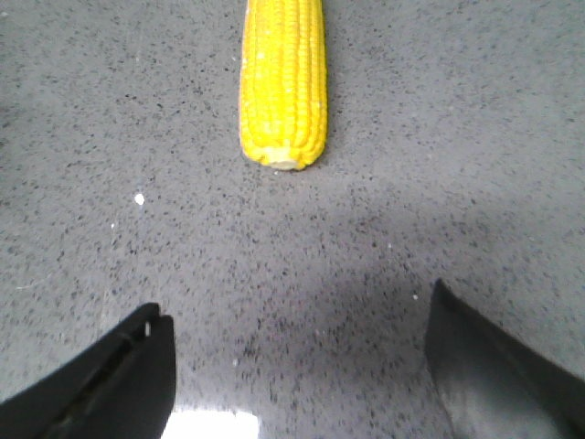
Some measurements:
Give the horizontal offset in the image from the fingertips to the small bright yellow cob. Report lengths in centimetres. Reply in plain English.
The side-to-side move that centers the gripper on the small bright yellow cob is 0.7cm left.
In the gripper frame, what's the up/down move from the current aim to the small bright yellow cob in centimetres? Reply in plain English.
Relative to where the jaws point in the wrist view, the small bright yellow cob is 4.9cm up.
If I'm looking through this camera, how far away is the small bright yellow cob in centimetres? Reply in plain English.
The scene depth at the small bright yellow cob is 25.1cm.
